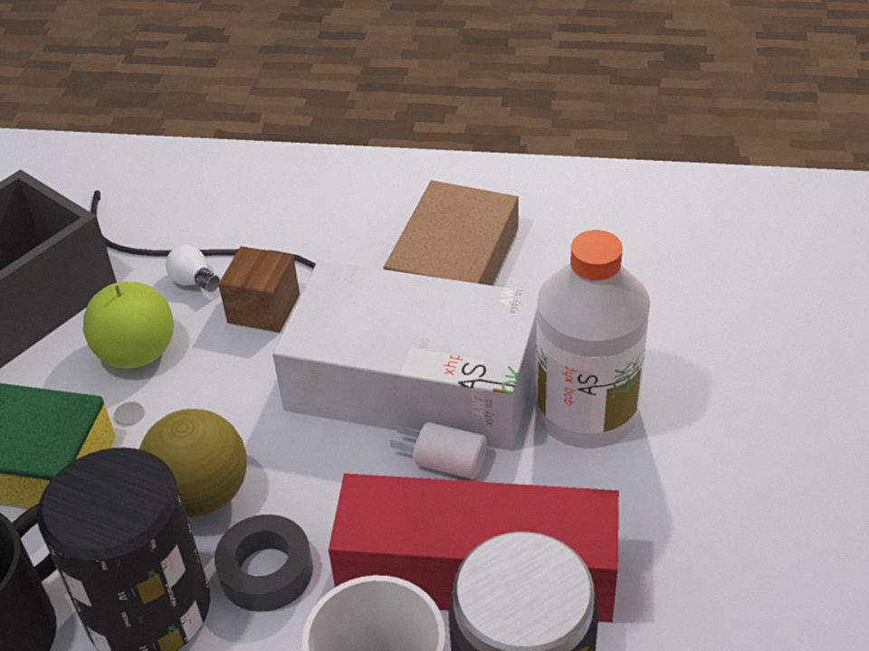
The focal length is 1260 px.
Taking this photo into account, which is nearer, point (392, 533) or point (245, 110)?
point (392, 533)

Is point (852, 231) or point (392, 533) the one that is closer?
point (392, 533)

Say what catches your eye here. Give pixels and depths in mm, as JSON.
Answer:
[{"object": "block", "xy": [457, 521], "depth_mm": 713}, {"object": "cube", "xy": [259, 288], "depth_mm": 875}]

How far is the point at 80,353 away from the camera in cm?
89.7

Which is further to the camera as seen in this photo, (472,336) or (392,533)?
(472,336)

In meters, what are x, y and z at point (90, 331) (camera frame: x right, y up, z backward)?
(-0.231, -0.004, -0.852)

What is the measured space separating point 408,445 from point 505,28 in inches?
69.11

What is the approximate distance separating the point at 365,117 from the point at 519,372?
151.9 cm

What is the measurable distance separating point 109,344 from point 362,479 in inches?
8.70

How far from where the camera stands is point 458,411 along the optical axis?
0.802 m

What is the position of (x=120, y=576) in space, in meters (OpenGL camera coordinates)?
(-0.163, -0.130, -0.656)

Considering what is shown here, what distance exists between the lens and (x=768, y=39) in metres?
2.364

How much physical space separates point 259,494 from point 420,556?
147mm

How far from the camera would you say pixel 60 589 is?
758 millimetres

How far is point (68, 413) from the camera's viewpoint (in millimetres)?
802

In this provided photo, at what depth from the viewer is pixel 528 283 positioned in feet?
3.038

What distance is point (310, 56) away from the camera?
239.3 cm

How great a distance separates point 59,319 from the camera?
91.3cm
